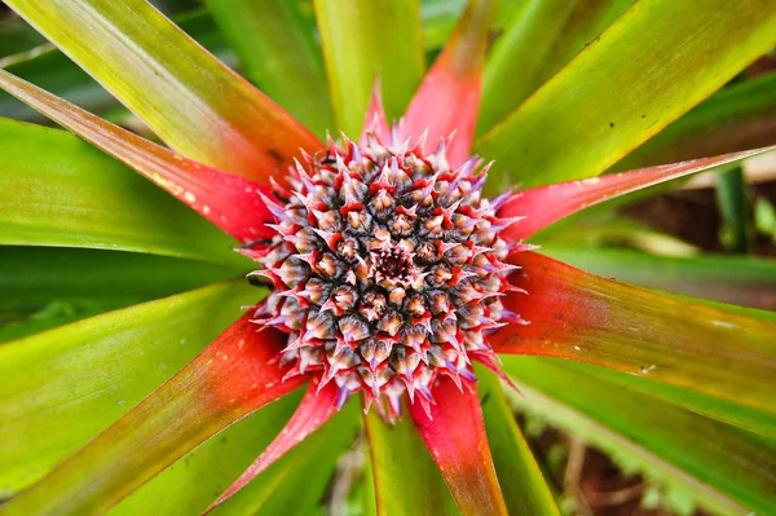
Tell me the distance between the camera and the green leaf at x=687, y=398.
Its depth is about 24.7 cm.
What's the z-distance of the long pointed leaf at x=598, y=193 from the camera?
23.2 cm.
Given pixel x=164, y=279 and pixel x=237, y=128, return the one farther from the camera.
My answer is pixel x=164, y=279.
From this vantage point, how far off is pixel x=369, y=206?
Depth: 24.3 cm.
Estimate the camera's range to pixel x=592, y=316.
Roughly 22.1 cm from the viewpoint.
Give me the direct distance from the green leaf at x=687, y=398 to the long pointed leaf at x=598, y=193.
About 6.6 cm, straight-line.
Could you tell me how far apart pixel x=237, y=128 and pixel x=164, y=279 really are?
Roughly 7.4 cm.
